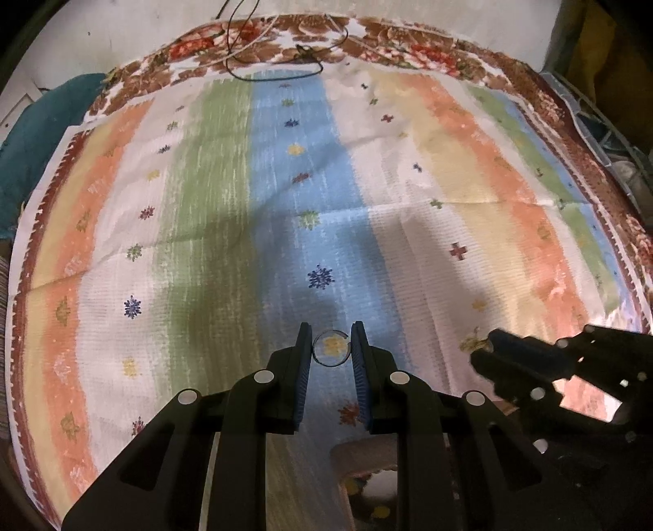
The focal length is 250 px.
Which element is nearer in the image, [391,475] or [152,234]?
[391,475]

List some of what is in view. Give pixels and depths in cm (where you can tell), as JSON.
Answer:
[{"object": "gold earring", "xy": [474, 344]}, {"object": "striped cloth", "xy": [229, 229], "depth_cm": 22.5}, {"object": "thin dark hoop", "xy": [329, 364]}]

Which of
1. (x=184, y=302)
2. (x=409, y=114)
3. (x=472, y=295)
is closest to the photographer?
(x=184, y=302)

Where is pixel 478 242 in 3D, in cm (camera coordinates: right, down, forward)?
(16.1, -3.0, 23.9)

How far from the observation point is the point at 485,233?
245mm

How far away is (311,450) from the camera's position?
0.15 meters

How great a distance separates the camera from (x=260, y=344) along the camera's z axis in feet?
0.61

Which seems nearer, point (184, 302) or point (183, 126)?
point (184, 302)

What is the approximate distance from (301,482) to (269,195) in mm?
261

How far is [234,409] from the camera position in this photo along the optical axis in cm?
6.1

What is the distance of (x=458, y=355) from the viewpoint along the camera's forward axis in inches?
7.53

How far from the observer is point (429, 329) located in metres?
0.20

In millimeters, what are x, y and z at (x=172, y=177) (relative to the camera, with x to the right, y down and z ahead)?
(-194, -113, 247)

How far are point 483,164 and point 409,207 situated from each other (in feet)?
0.59

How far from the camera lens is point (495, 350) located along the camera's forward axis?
11.6cm

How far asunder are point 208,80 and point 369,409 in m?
0.58

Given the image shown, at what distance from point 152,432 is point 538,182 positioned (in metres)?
0.55

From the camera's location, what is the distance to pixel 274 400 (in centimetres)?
7.0
